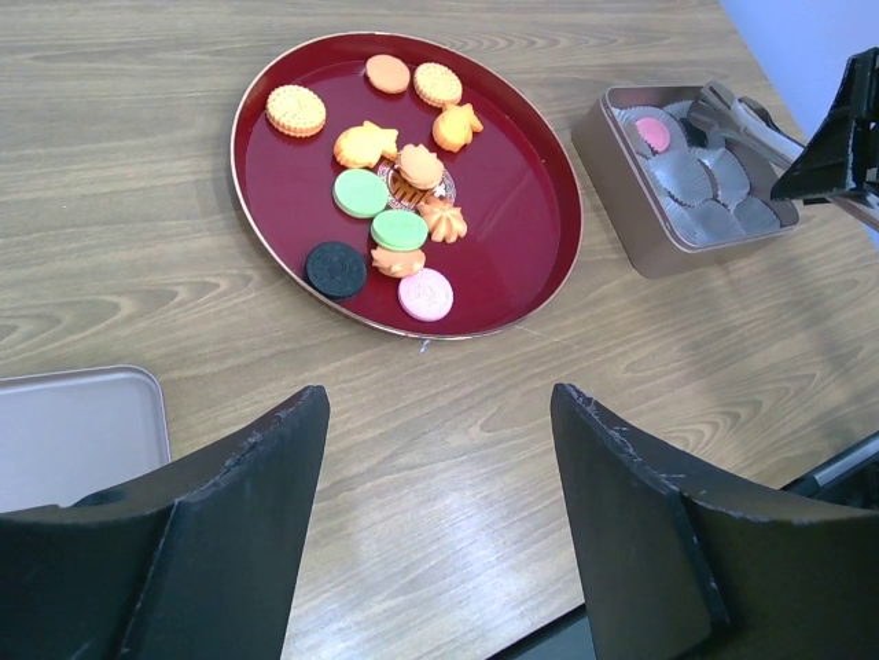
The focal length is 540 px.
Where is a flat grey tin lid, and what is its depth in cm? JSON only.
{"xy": [76, 428], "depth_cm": 31.1}
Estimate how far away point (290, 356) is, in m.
0.37
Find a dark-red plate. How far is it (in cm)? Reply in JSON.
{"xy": [529, 206], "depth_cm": 49.4}
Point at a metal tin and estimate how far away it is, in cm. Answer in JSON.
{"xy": [614, 171], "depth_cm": 51.2}
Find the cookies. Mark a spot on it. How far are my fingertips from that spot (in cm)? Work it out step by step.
Where the fingertips would meet: at (437, 398), depth ≈ 14.9 cm
Cookies: at (400, 227), depth ≈ 42.2 cm
Ahead = object depth − fingertip depth = 42.2 − 14.9 = 27.3 cm
Right of the fingertips ≈ -3.3 cm
Down from the fingertips ≈ -10.1 cm
Distance = √(ahead² + right² + down²) = √(27.3² + (-3.3)² + (-10.1)²) = 29.3 cm
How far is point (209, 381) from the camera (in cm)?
34.7
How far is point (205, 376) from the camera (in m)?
0.35
